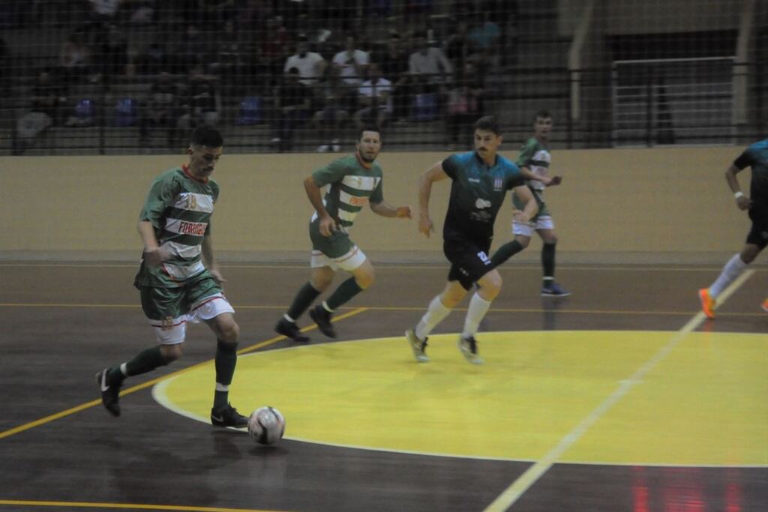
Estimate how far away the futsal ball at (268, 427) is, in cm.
647.3
